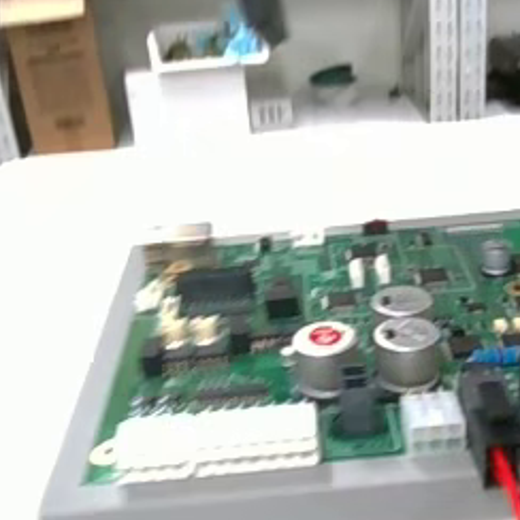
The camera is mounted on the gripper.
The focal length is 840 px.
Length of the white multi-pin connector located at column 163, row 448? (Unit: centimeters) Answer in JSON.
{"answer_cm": 5.2}
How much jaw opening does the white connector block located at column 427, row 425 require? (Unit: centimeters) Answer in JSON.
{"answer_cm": 1.5}
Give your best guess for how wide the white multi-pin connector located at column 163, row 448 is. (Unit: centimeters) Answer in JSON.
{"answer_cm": 1.6}
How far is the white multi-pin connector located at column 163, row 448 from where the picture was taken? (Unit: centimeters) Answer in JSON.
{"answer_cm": 21.1}
